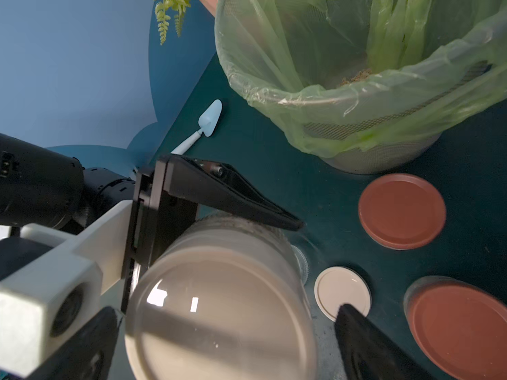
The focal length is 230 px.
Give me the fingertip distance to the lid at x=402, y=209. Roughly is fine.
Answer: Approx. 27 centimetres
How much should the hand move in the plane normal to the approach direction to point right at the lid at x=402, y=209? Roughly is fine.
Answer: 21 centimetres to the right, 5 centimetres down
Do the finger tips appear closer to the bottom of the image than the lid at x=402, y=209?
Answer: Yes
